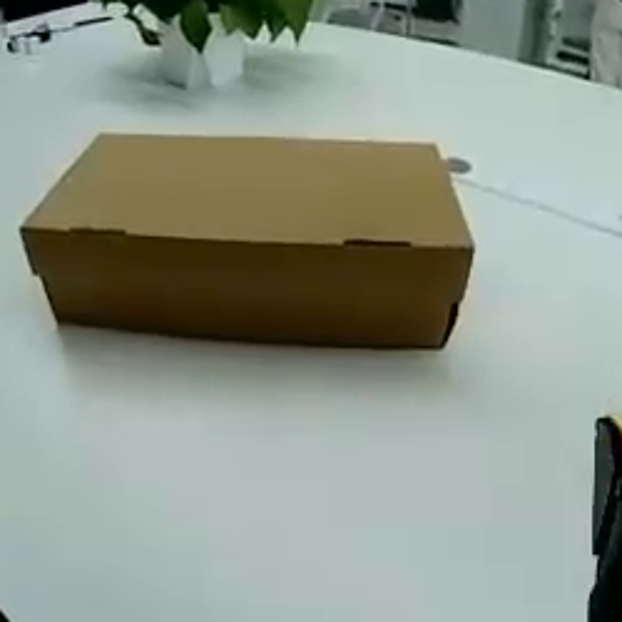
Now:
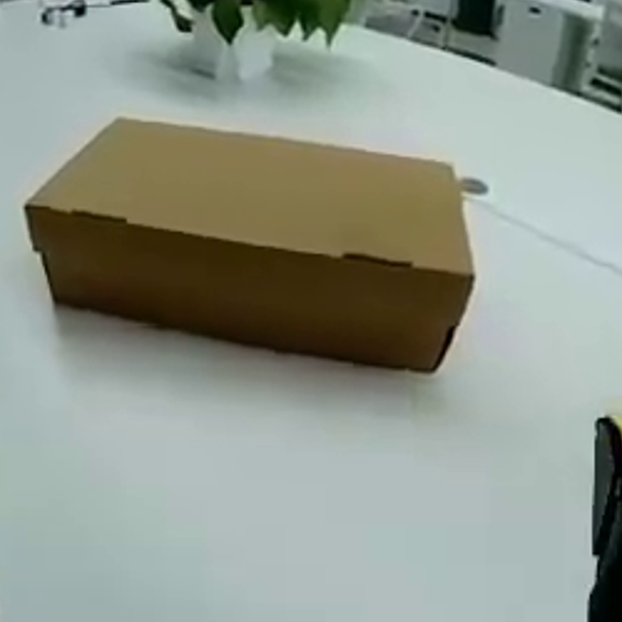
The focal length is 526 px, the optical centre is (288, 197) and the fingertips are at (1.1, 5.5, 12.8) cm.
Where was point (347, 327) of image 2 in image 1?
[351, 313]
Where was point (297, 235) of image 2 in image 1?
[293, 228]
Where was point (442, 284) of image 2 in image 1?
[443, 261]
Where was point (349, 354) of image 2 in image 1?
[355, 340]
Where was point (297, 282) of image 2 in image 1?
[298, 274]
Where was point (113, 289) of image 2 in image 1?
[115, 303]
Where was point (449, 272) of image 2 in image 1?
[449, 248]
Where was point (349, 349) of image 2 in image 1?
[354, 335]
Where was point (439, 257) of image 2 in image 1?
[436, 235]
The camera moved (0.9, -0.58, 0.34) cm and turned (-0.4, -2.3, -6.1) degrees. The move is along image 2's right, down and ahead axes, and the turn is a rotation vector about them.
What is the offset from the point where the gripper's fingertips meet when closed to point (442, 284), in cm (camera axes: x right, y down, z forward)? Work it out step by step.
Match in image 1: (443, 261)
Lens distortion: too large to triangulate
Estimated depth ≈ 30.0 cm
Right of the camera ≈ 9.1 cm
Down from the camera ≈ 5.2 cm
Offset = (right, down, depth) - fingertips = (9.1, 5.2, 30.0) - (1.1, 5.5, 12.8) = (8.0, -0.3, 17.2) cm
Between the fingers? no
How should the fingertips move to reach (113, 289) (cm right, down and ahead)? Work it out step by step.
Match in image 1: (115, 303)
Lens distortion: small
With the camera's turn undone = (115, 303) rotated by (0.4, 2.3, 6.1) degrees = (128, 280)
Parallax in x = 128 - 113 = 15 px
Pixels from centre = 128 - 288 = -160 px
Depth = (focal length × move right - pixels from centre × move ahead) / parallax = (526 × 0.9 - (-160) × 0.34) / 15 = (473.4 - (-54.4)) / 15 = 527.8 / 15 = 35.2 cm
Right of the camera ≈ -12.3 cm
Down from the camera ≈ 6.5 cm
Offset = (right, down, depth) - fingertips = (-12.3, 6.5, 35.2) - (1.1, 5.5, 12.8) = (-13.4, 1.0, 22.4) cm
Between the fingers? no
